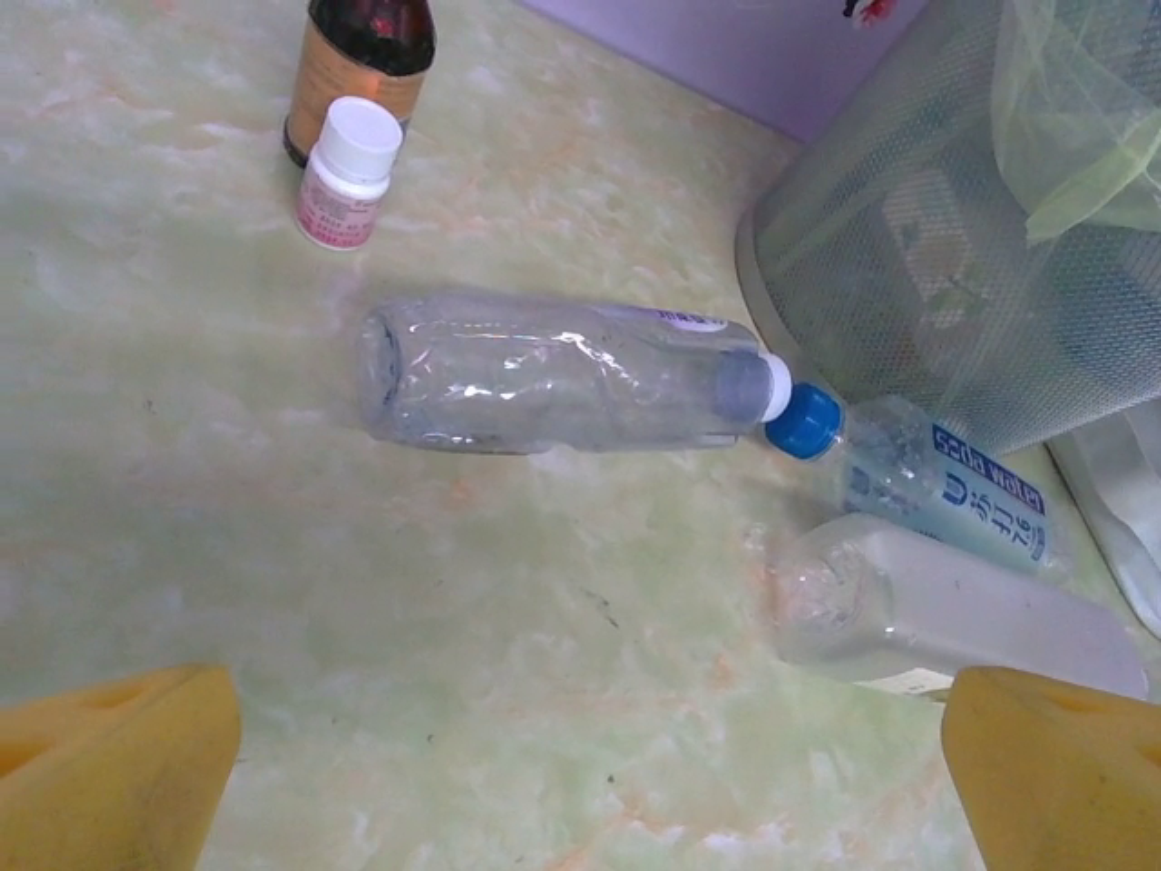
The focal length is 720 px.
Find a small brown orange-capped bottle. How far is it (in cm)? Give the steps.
Pixel: (369, 49)
Edge pixels: (298, 69), (417, 93)
Apparent span = √((417 - 298)² + (93 - 69)²) = 121 px
Physical span ≈ 4.2 cm
Depth = focal length · physical span / apparent span = 720 · 4.2 / 121 = 25.0 cm
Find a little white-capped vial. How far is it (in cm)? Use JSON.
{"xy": [352, 155], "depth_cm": 23.8}
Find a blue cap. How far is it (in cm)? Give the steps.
Pixel: (804, 430)
Edge pixels: (785, 452), (827, 395)
Apparent span = √((827 - 785)² + (452 - 395)²) = 71 px
Physical span ≈ 3.1 cm
Depth = focal length · physical span / apparent span = 720 · 3.1 / 71 = 31.4 cm
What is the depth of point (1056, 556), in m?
0.33
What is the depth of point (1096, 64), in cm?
24.4
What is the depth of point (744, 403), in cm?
28.6
